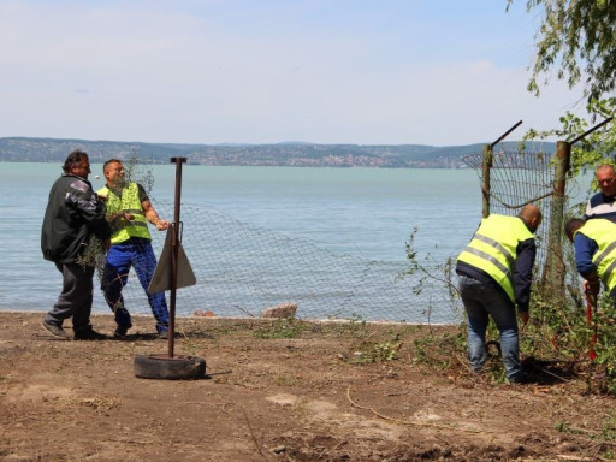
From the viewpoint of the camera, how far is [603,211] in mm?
10429

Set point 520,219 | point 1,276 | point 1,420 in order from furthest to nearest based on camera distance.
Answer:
1. point 1,276
2. point 520,219
3. point 1,420

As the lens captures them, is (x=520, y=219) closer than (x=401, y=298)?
Yes

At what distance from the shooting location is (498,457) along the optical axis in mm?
7158

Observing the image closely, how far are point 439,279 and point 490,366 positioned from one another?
1049 mm

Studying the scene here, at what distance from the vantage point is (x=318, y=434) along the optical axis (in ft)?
24.6

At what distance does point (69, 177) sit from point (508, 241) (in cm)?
462

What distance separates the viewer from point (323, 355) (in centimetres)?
1069

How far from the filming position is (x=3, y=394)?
8481 mm

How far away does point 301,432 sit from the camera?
757cm

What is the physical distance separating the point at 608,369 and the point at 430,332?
320 cm

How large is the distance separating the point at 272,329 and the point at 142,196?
91.3 inches

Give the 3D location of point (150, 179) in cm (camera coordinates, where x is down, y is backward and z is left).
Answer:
(-53, -1168, 163)

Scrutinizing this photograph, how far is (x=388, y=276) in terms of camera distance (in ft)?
80.6

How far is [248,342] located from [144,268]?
1.31m

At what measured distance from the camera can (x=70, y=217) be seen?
1118 centimetres

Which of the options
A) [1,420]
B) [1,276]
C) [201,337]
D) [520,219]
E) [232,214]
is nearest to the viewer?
[1,420]

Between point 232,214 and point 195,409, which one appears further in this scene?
point 232,214

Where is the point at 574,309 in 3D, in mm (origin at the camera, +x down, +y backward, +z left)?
(738, -10495, -2494)

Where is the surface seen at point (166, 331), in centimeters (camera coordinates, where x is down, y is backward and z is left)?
(105, -1172, 147)

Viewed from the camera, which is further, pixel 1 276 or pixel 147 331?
pixel 1 276

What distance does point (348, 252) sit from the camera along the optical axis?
34.4 m

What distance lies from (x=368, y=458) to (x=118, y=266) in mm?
5011
